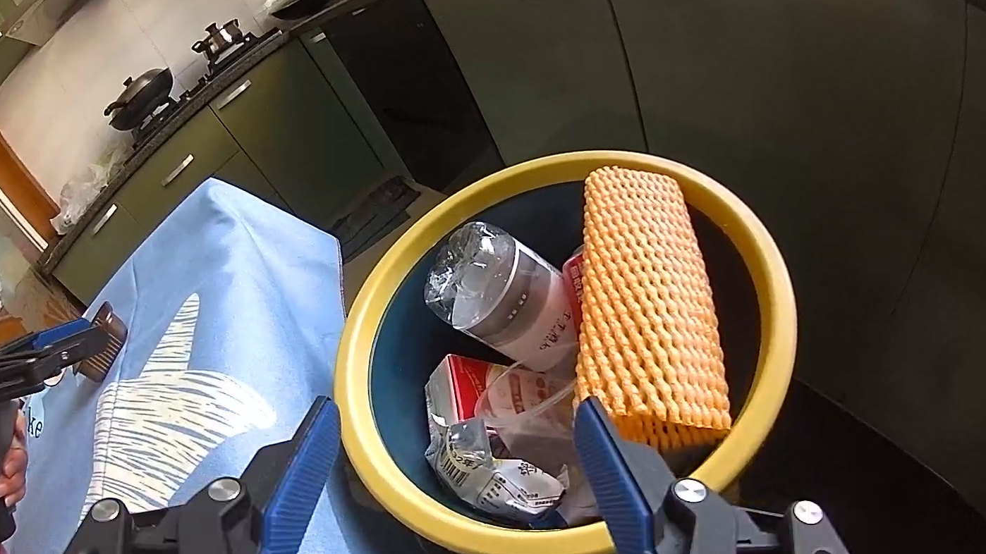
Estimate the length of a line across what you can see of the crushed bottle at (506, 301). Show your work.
True size ≈ 6.1 cm
Edge pixels: (483, 342), (534, 252)
Size in pixels = √((534 − 483)² + (342 − 252)²) = 103 px
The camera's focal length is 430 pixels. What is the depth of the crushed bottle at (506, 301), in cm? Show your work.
Distance = focal length × true size / size in pixels = 430 × 6.1 / 103 = 25.5 cm
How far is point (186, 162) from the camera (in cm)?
124.4
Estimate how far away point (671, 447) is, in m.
0.143
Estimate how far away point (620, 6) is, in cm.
39.2
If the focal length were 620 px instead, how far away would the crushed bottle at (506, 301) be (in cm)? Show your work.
Distance = focal length × true size / size in pixels = 620 × 6.1 / 103 = 36.7 cm
